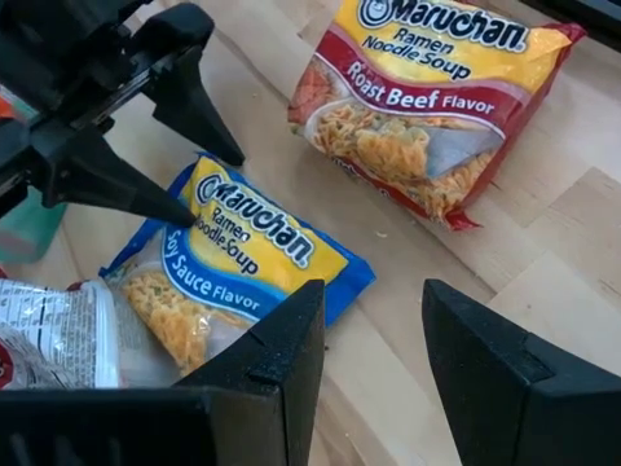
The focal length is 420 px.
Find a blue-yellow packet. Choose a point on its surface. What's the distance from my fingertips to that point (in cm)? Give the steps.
Where the fingertips would meet: pixel (386, 305), depth ≈ 10.9 cm
Blue-yellow packet: pixel (206, 276), depth ≈ 22.4 cm
Forward = object depth - fingertip depth = 22.4 - 10.9 = 11.5 cm
Right of the fingertips ≈ -8.5 cm
Down from the fingertips ≈ 0.4 cm
Straight-line distance = √(forward² + right² + down²) = √(11.5² + (-8.5)² + 0.4²) = 14.3 cm
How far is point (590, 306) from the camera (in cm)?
18.1
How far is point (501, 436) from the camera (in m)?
0.068
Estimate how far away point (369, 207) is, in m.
0.241
